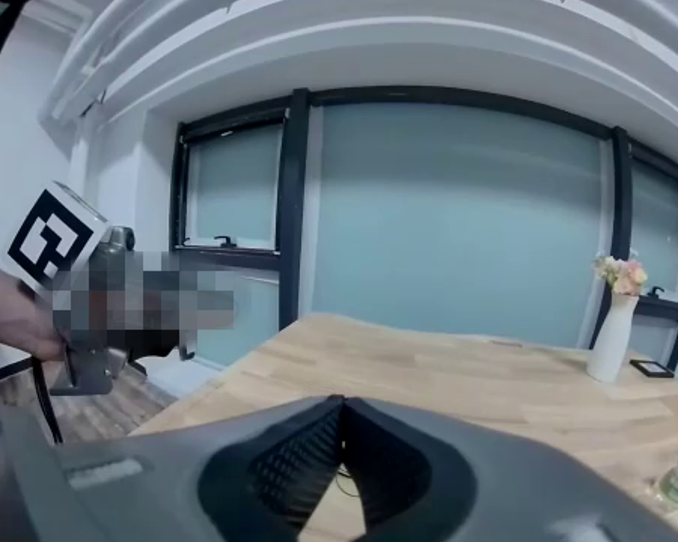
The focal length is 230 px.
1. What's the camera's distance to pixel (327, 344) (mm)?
593
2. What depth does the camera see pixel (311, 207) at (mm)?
1191
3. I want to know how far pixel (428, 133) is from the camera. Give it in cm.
101
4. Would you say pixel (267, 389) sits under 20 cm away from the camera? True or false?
false
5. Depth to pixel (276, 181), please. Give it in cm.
123
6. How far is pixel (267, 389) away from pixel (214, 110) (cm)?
165
